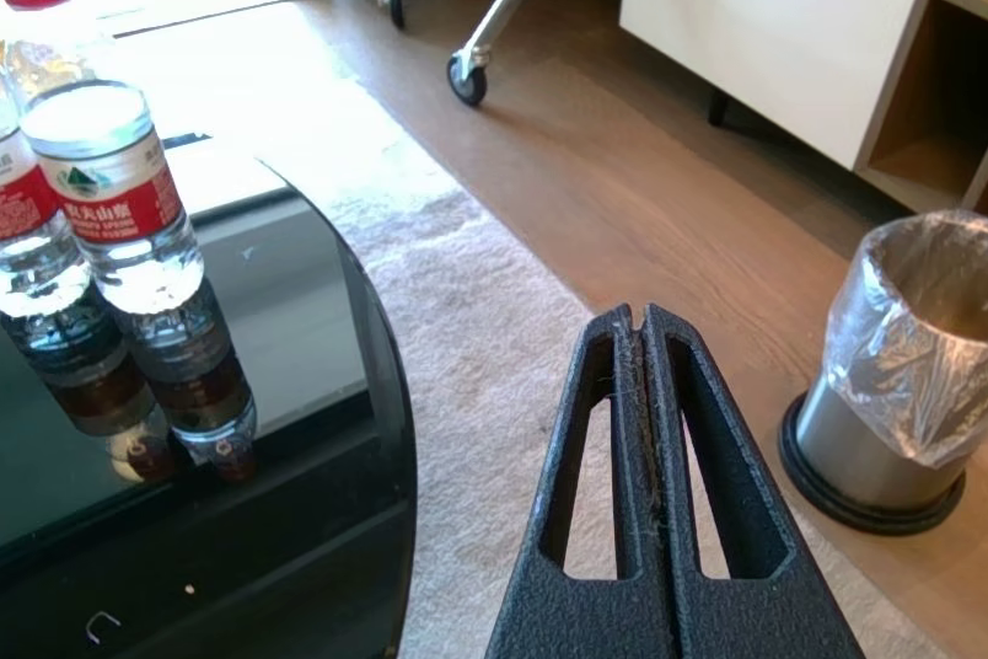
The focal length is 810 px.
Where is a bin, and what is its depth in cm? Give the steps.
Pixel: (964, 371)
Edges: (848, 274), (983, 439)
Size in the image = sqrt((983 - 848)**2 + (439 - 274)**2) = 213 px
Real size ~ 20.4 cm
Depth = focal length * real size / size in the image = 810 * 20.4 / 213 = 77.6 cm
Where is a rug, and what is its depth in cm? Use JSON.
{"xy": [488, 319], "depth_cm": 115.5}
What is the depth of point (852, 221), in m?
1.38
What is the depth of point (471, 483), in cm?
96.2
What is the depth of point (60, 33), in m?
0.37
